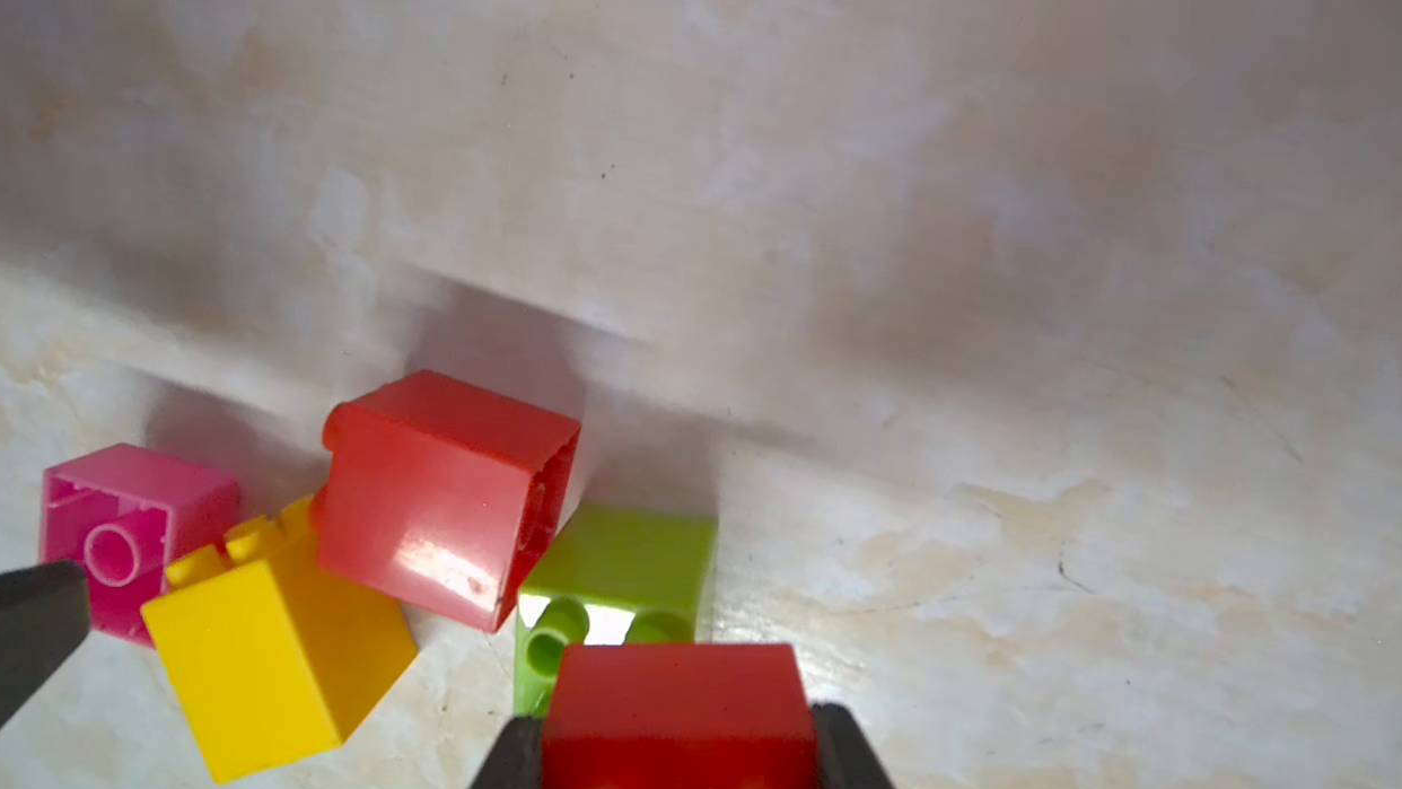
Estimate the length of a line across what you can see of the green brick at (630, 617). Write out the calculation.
Actual size ≈ 3.2 cm
Edge pixels: (520, 605), (698, 625)
Size in pixels = √((698 - 520)² + (625 - 605)²) = 179 px
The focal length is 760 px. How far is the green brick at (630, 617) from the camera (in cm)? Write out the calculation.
Distance from the camera = focal length · actual size / size in pixels = 760 · 3.2 / 179 = 13.6 cm
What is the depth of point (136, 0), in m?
0.17
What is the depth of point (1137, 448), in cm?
15.2
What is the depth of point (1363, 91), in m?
0.14
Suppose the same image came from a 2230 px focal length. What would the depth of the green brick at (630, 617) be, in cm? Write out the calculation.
Distance from the camera = focal length · actual size / size in pixels = 2230 · 3.2 / 179 = 39.9 cm
